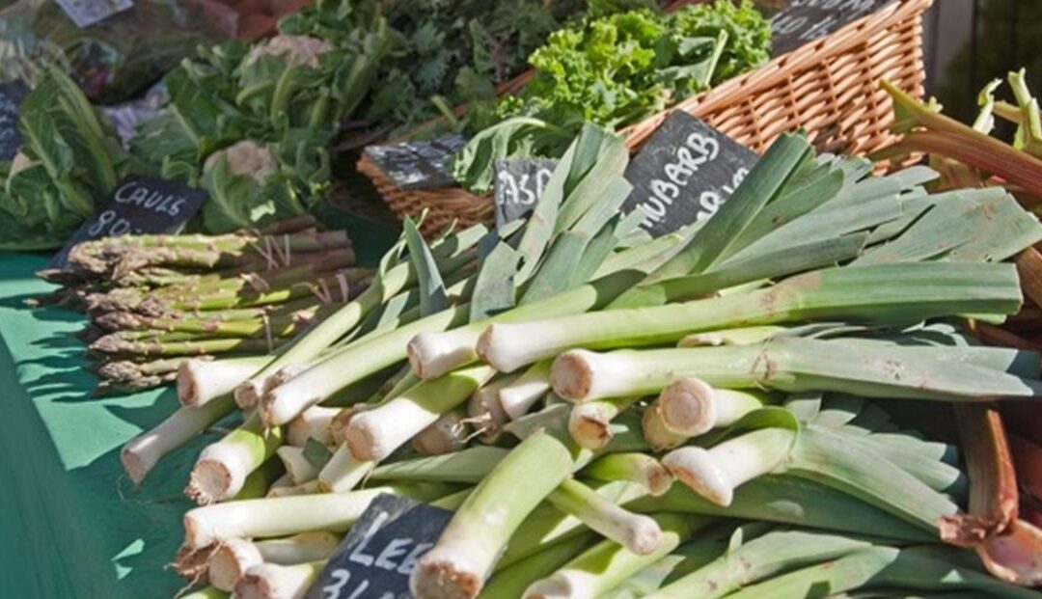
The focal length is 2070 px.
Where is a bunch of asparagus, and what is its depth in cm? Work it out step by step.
Location: (203, 297)
Opposite edges: (46, 300), (365, 269)
Span in pixels = √((365 - 46)² + (300 - 269)²) = 321 px
Physical span ≈ 22.8 cm
Distance from the camera = focal length · physical span / span in pixels = 2070 · 22.8 / 321 = 147.0 cm
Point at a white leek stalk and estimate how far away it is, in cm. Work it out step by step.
Location: (769, 309)
Opposite edges: (478, 346), (1015, 279)
Span in pixels = √((1015 - 478)² + (346 - 279)²) = 541 px
Physical span ≈ 29.0 cm
Distance from the camera = focal length · physical span / span in pixels = 2070 · 29.0 / 541 = 111.0 cm
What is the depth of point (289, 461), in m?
1.119
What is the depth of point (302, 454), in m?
1.118
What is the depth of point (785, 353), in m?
1.073
